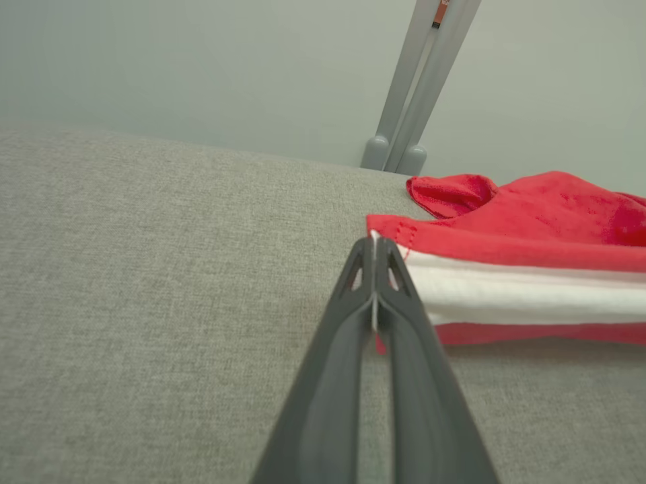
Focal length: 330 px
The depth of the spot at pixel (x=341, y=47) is 44.5 centimetres.
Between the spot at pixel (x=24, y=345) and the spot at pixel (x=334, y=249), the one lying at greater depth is the spot at pixel (x=334, y=249).
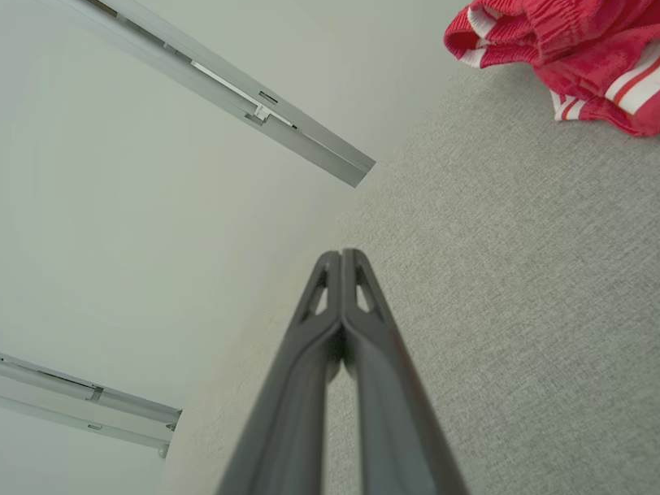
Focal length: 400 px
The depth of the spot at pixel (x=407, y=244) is 31.4 centimetres.
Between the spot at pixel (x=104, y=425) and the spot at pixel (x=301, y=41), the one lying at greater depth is the spot at pixel (x=104, y=425).
